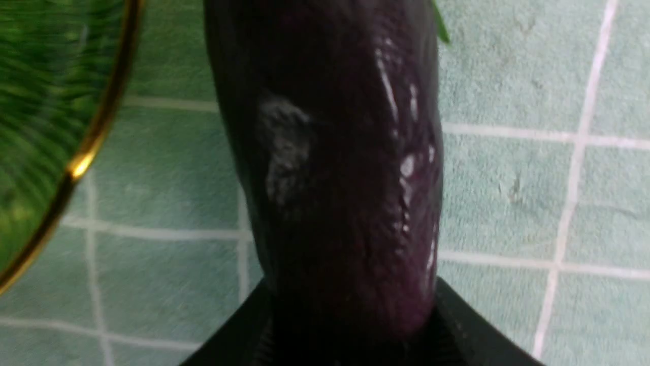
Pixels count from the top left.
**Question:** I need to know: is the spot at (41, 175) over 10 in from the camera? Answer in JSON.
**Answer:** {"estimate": false}

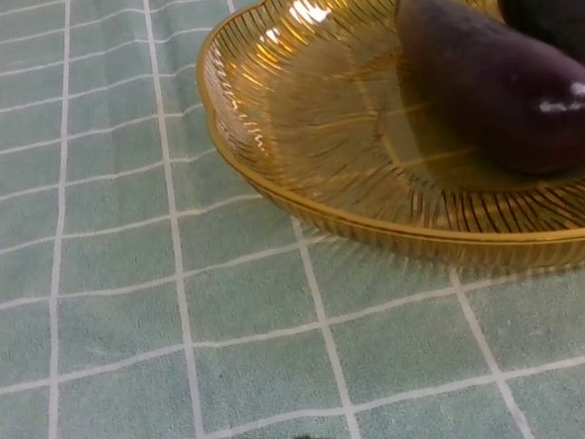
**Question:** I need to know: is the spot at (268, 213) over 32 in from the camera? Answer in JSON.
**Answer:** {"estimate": false}

